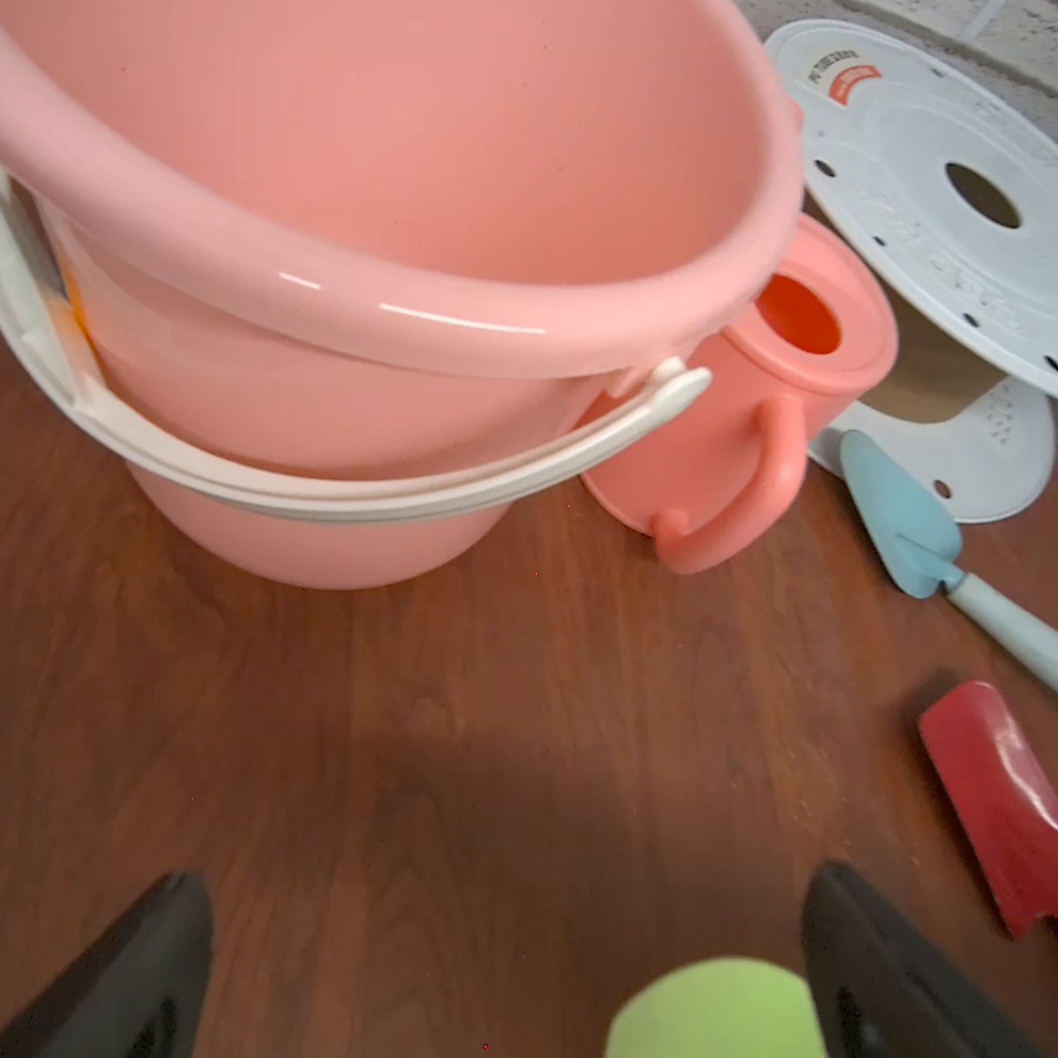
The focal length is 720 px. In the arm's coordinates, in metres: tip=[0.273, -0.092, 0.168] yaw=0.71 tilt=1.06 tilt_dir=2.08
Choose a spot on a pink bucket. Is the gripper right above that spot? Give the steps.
Pink bucket: pixel (388, 120)
Where the gripper would land: (332, 934)
Offset right in the picture ~ -0.023 m, after correcting for the viewing angle (in raw pixels, the point is right of the landing spot)
Offset up in the picture ~ 0.260 m
Picture right, in the arm's axes = (cos(yaw), sin(yaw)) = (cos(0.71), sin(0.71)) = (0.758, 0.652)
Picture up, in the arm's axes = (-sin(yaw), cos(yaw)) = (-0.652, 0.758)
Move = offset right * picture right + offset up * picture up = -0.023 * (0.758, 0.652) + 0.260 * (-0.652, 0.758) = (-0.187, 0.182) m
Target = tip + move = (0.273, -0.092) + (-0.187, 0.182) = (0.086, 0.090) m
Distance to move = sqrt((-0.187)**2 + 0.182**2) = 0.261 m
Lined up (within 0.02 m)? 0.261 >= 0.02, so no
